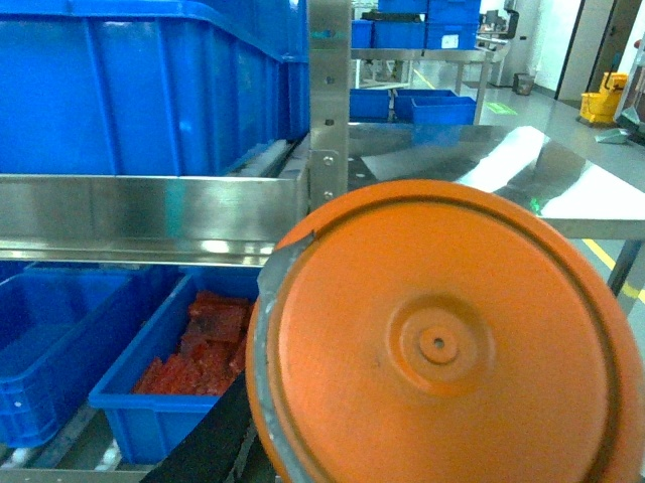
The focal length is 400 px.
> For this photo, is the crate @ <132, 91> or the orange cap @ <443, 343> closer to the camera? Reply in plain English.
The orange cap sits closer.
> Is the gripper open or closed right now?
Can't tell; no jaws visible
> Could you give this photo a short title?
Orange disc before a metal workstation
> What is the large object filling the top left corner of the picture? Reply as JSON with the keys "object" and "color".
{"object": "plastic bin", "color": "blue"}
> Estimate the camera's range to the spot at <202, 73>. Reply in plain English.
About 15.5 inches from the camera.
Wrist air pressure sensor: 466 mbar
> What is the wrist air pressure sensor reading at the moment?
The wrist air pressure sensor reads 466 mbar.
